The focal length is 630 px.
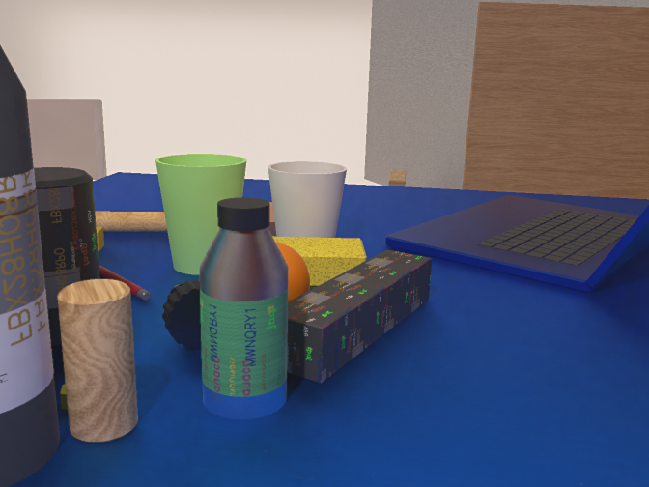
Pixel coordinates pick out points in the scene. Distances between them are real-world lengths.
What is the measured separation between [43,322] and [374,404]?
0.197 meters

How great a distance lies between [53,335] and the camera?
0.449m

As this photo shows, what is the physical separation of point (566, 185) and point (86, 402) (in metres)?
1.298

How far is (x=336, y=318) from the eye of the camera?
1.384ft

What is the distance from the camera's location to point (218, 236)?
36.1 cm

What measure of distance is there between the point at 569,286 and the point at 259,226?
0.376 m

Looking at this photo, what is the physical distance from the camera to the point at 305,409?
0.386m

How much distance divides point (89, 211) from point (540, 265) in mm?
434

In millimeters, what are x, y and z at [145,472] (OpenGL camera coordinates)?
(-91, -117, -322)

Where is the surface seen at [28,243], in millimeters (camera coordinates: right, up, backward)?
(-140, 0, -299)

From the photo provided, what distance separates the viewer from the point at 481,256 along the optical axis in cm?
66.8

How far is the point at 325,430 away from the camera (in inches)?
14.34

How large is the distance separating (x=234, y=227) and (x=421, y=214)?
22.82 inches

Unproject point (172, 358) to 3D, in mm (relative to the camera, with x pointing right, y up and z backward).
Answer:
(-107, -81, -446)

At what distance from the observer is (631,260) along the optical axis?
70.2cm

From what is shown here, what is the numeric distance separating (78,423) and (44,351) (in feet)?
0.164

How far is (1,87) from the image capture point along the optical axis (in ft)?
0.901

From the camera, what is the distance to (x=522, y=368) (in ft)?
1.465
